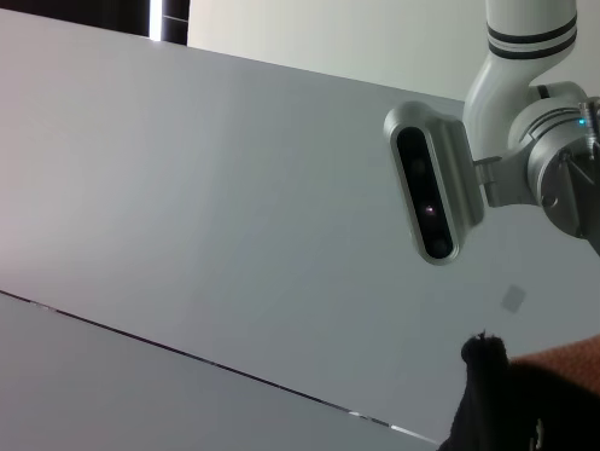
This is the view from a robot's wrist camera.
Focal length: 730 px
Question: Distance of point x=198, y=7 from camera < 4 m?
(A) No
(B) Yes
Answer: (B)

Question: Which is farther from the spot the photo was taken from, point x=24, y=427 or point x=196, y=299?
(A) point x=24, y=427
(B) point x=196, y=299
Answer: (B)

Question: How far off is point x=198, y=7 from point x=25, y=374?
(A) 0.71 m
(B) 1.52 m
Answer: (B)

Question: Depth reading at point x=13, y=3?
(A) 2.50 m
(B) 4.97 m
Answer: (A)

Question: the depth at point x=104, y=166?
(A) 1.74 m
(B) 0.91 m
Answer: (B)

